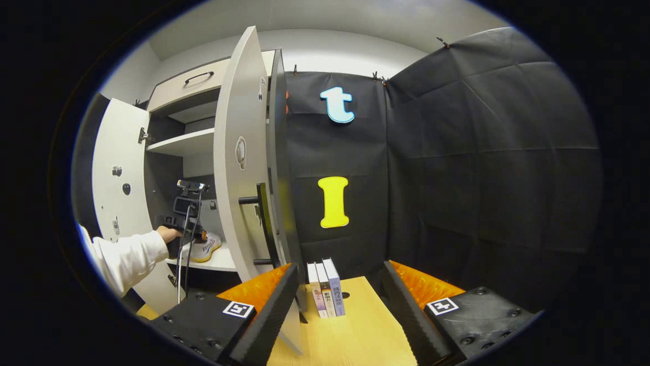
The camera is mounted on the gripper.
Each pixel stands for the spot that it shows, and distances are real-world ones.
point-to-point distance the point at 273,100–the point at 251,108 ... 172 millimeters
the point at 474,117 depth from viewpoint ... 464 millimeters
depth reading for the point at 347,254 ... 1040 millimeters
